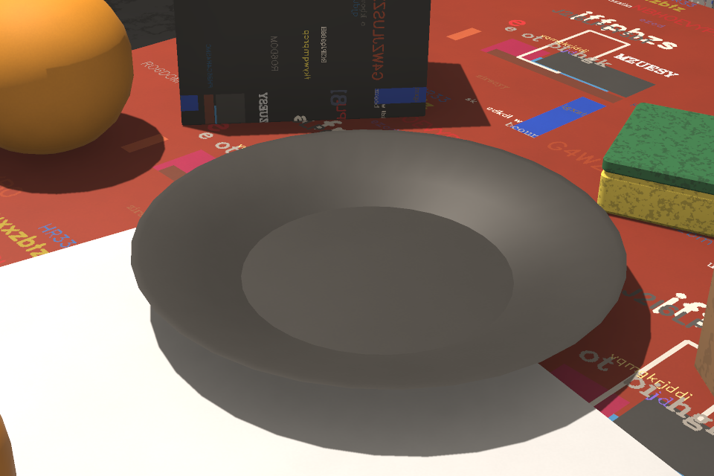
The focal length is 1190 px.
Tell me the distance from the viewpoint to the spot at (619, 272). Use inches.
16.0 inches.

I'm wondering how far the plate at pixel (378, 259) is from the spot at (698, 283). Use inches.
I get 4.6 inches.

The spot at (188, 166) is less than 9 inches from camera, true? Answer yes or no.
no

